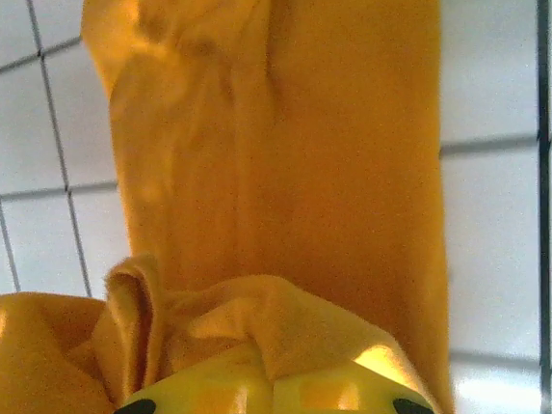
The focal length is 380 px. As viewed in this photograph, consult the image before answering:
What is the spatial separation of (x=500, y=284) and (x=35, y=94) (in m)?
0.328

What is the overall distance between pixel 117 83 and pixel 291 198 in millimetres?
140

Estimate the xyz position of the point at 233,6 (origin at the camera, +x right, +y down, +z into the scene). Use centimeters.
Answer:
(-2.2, -10.1, 19.4)

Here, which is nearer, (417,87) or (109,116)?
(417,87)

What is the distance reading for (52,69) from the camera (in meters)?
0.271

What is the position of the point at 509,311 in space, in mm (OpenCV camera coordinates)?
(105, 47, 173)

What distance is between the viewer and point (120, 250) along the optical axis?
27.3cm

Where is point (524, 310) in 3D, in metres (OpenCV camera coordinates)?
(0.110, 0.046, 0.170)

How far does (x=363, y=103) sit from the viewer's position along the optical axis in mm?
177

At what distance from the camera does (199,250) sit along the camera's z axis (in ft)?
0.767

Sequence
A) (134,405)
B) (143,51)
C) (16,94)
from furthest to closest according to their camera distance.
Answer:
(16,94), (143,51), (134,405)

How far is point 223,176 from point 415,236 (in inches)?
4.28

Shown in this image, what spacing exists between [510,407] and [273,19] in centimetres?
21.9

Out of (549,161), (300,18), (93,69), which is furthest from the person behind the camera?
(93,69)

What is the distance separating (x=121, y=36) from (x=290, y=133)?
0.406ft

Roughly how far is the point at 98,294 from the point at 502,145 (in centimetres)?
28.5

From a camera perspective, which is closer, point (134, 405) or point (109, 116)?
point (134, 405)

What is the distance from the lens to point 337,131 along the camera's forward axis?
18.4 cm

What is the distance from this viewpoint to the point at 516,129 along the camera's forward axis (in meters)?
0.160

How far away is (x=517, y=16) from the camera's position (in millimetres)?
154

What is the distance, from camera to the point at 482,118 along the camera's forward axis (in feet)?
0.541

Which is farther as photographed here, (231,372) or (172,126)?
(172,126)

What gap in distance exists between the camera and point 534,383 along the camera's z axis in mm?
173
